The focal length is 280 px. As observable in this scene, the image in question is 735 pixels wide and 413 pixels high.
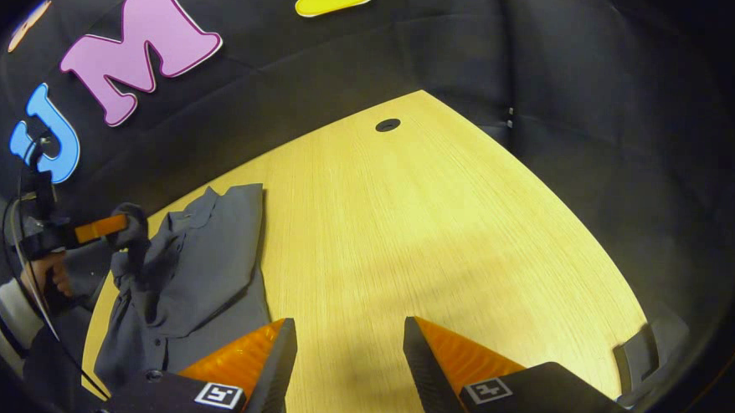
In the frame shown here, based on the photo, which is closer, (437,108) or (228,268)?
(228,268)

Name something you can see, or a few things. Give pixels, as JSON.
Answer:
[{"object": "pale sleeve", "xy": [8, 315]}]

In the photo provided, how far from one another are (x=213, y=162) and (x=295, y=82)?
1.076 feet

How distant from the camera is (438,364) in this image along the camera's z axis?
9.0 cm

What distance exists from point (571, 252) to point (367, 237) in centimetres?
25.2

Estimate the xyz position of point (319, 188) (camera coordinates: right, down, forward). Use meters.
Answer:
(-0.084, -0.036, 0.464)

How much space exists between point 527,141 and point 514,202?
1.274 feet

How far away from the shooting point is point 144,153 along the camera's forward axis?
504 mm

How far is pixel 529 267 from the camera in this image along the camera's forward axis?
23.7cm

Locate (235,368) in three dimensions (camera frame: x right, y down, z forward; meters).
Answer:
(-0.052, 0.076, 0.081)

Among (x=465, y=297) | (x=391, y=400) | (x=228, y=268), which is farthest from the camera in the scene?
(x=228, y=268)

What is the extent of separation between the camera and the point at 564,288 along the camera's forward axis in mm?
204

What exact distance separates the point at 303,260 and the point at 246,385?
281 millimetres

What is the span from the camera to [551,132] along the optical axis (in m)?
0.485

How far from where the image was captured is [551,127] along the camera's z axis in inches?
18.83

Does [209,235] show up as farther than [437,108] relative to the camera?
No

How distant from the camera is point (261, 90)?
506mm

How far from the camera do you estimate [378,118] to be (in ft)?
1.913
